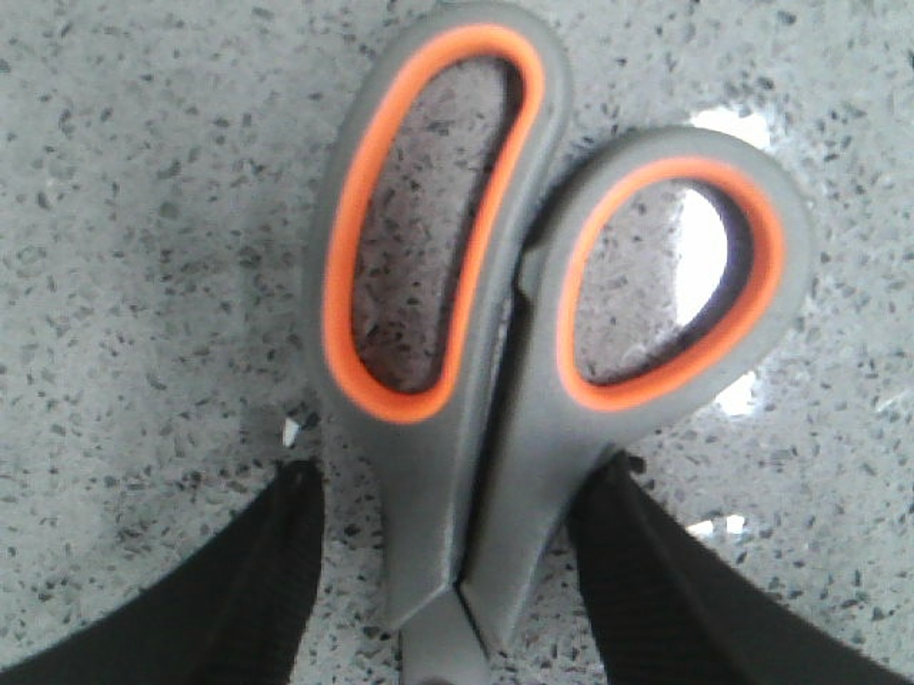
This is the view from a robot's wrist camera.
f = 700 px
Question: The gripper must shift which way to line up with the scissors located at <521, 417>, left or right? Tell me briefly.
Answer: right

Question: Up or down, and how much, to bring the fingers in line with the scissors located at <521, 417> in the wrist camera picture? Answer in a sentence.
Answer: I'd say 15 millimetres up.

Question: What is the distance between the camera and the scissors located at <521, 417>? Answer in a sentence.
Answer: It's roughly 117 millimetres from the lens.

